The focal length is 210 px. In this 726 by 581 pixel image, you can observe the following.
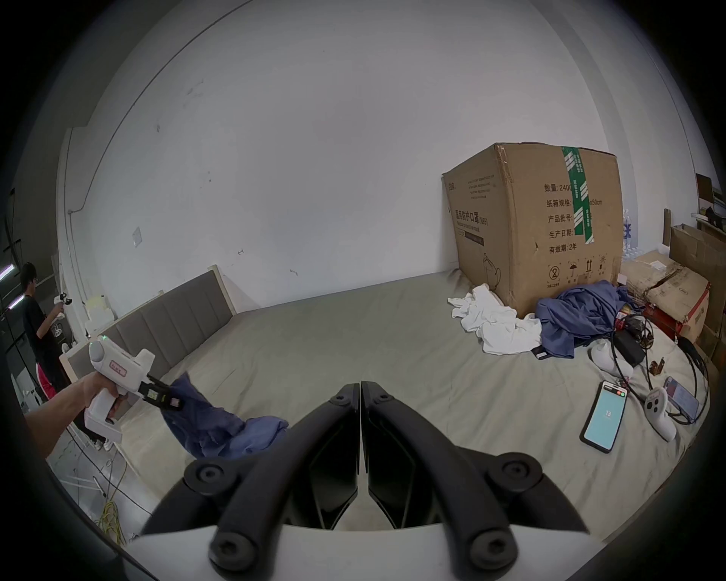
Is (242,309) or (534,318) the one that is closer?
(534,318)

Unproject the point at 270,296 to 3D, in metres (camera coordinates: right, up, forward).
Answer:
(-0.598, -0.034, 1.314)

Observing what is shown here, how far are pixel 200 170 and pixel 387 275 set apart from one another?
1.460 metres

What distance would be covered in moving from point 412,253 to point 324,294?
0.556 metres

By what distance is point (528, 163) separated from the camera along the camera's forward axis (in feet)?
1.184

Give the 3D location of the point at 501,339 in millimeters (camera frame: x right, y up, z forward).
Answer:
(343, -119, 453)

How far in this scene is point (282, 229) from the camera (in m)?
1.142

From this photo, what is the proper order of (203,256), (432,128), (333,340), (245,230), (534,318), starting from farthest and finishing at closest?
(203,256) > (245,230) > (432,128) > (333,340) > (534,318)

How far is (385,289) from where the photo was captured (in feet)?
3.439

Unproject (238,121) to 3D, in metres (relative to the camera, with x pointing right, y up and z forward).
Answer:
(-0.767, 1.045, 0.904)

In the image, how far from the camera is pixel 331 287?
4.053 feet

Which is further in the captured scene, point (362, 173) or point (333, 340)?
point (362, 173)

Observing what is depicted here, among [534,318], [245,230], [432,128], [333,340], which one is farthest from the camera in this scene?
[245,230]

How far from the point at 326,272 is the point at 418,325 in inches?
27.26

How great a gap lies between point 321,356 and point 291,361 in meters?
0.107

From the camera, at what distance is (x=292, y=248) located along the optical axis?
117.8 cm

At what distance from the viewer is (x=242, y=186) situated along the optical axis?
1066 millimetres

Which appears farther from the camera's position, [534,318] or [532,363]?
[534,318]

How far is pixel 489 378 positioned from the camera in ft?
1.289

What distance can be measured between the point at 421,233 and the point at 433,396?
85.2 cm

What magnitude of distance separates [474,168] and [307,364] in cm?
80.5

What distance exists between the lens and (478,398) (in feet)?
1.173

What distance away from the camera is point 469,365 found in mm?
450
